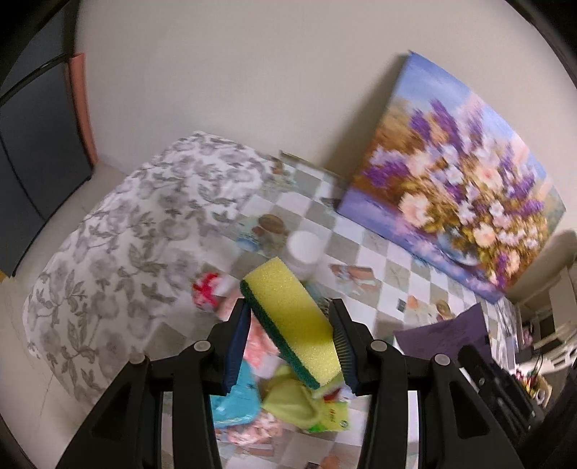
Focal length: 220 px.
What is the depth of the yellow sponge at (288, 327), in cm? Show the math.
Actual size ≈ 3.1 cm
Opposite edges: (271, 339), (318, 307)
Size in the image = √((318 - 271)² + (339 - 307)²) = 57 px
Depth = focal length · actual size / size in the image = 220 · 3.1 / 57 = 12.0 cm
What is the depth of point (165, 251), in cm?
34.8
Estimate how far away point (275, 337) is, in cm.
11.1
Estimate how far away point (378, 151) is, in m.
0.38
